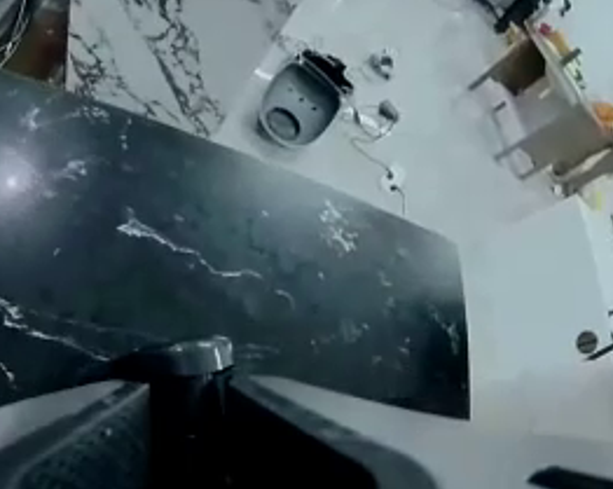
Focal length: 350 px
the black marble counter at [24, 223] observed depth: 10.4 cm
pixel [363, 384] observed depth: 17.4 cm
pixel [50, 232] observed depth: 10.9 cm
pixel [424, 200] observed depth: 181.4 cm
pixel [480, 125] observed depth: 254.7 cm
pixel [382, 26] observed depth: 239.9 cm
